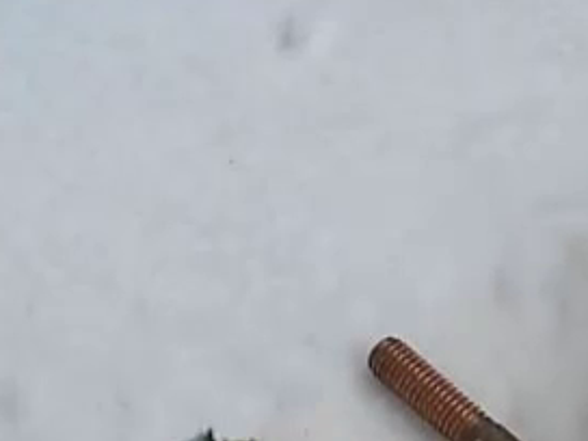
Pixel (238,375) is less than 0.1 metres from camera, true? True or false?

False.

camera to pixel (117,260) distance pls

Roughly 0.242 metres.

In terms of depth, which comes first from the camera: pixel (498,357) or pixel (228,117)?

Pixel (498,357).

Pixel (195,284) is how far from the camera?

Roughly 0.236 metres.

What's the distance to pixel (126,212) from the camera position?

Roughly 0.251 metres.

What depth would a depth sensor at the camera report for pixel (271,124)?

Roughly 0.267 metres.

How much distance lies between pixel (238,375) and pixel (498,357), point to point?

Roughly 0.059 metres.

